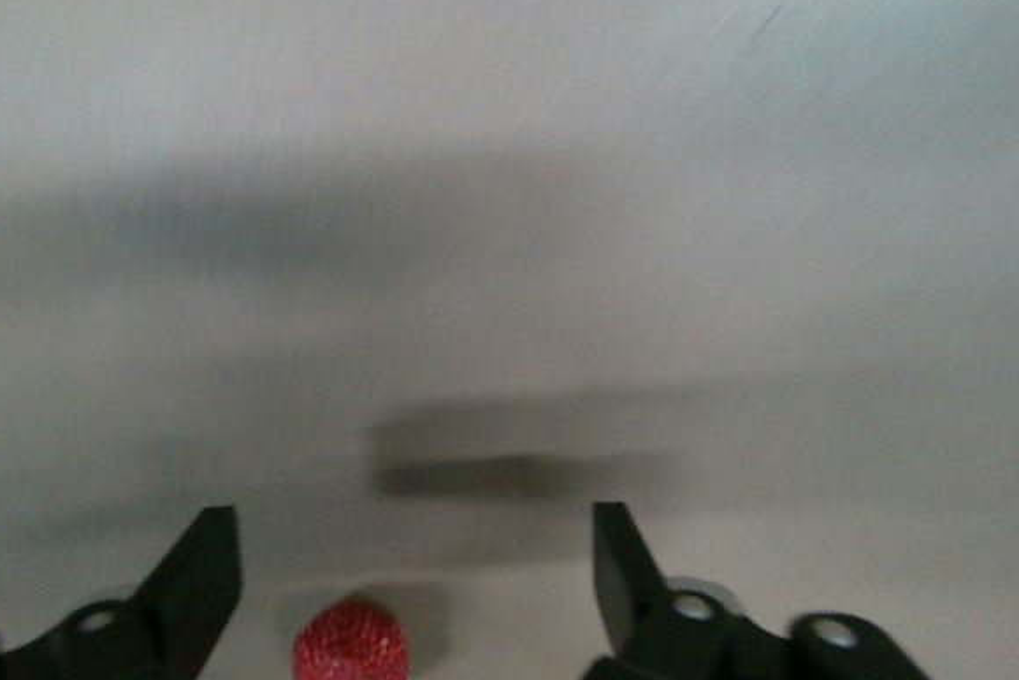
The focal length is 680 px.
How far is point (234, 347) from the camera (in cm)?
18.6
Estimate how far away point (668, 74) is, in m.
0.156
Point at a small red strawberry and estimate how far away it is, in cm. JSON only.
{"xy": [348, 651], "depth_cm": 19.0}
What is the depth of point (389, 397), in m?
0.182
